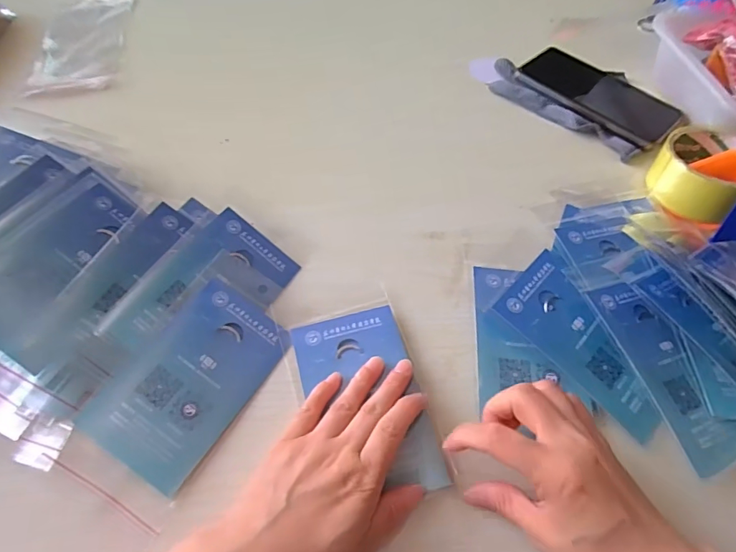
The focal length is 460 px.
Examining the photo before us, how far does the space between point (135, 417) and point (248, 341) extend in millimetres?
91

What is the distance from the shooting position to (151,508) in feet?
0.944

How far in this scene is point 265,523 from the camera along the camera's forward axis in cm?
25.2

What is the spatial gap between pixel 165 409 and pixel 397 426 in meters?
0.158

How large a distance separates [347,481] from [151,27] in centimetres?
59.7

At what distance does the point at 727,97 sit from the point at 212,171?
0.479 m

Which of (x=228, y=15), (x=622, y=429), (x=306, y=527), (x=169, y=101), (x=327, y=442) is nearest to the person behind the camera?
(x=306, y=527)

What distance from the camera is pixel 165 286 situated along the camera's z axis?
13.48 inches

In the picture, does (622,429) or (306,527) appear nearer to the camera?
(306,527)

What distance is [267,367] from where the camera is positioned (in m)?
0.342

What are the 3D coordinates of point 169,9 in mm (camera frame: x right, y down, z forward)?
(-264, -354, 602)

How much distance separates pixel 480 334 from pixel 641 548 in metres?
0.156

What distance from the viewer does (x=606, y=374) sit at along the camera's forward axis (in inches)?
13.34

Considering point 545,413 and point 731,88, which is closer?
point 545,413

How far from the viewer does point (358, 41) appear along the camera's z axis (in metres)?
0.635

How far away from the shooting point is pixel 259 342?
1.141 feet

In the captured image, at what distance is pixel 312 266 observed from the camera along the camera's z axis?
392 mm

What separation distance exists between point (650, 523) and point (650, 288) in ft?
0.568

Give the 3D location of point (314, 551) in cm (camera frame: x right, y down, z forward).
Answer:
(-3.0, 15.0, 24.9)

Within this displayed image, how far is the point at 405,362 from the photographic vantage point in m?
0.334

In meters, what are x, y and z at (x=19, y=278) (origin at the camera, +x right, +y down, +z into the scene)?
(-0.245, 0.002, 0.313)

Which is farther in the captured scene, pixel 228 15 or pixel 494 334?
pixel 228 15

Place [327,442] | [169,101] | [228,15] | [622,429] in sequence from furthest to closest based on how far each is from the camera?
1. [228,15]
2. [169,101]
3. [622,429]
4. [327,442]
